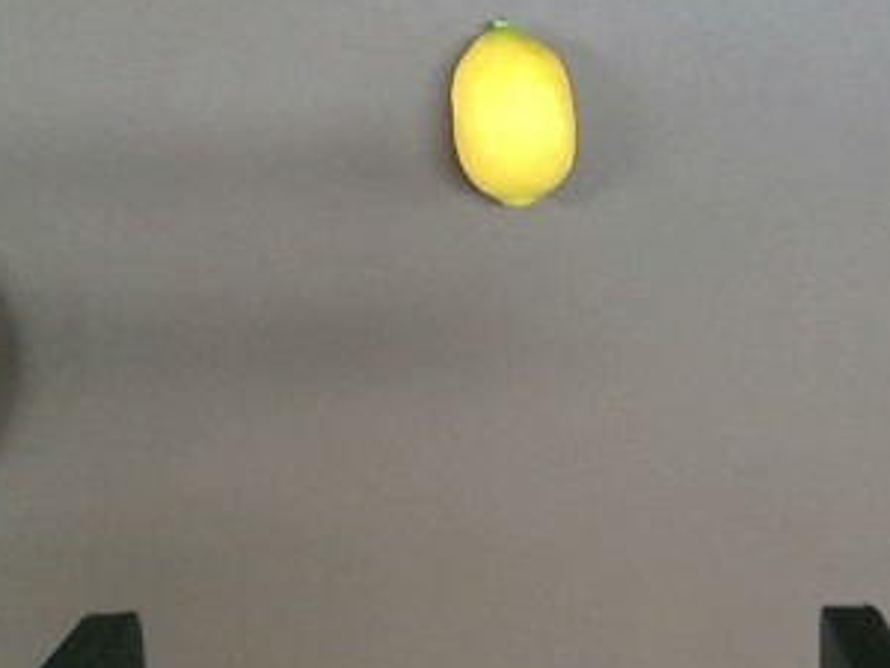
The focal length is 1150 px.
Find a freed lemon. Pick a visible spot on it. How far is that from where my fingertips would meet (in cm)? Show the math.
Where the fingertips would meet: at (486, 624), depth ~ 16.4 cm
Freed lemon: at (511, 96), depth ~ 54.1 cm
Ahead = object depth - fingertip depth = 54.1 - 16.4 = 37.7 cm
Right of the fingertips ~ -1.3 cm
Down from the fingertips ~ -11.1 cm
Distance = sqrt(ahead**2 + right**2 + down**2) = sqrt(37.7**2 + (-1.3)**2 + (-11.1)**2) = 39.3 cm
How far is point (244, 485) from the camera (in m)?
0.63
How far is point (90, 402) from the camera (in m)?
0.62
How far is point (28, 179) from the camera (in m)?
0.60
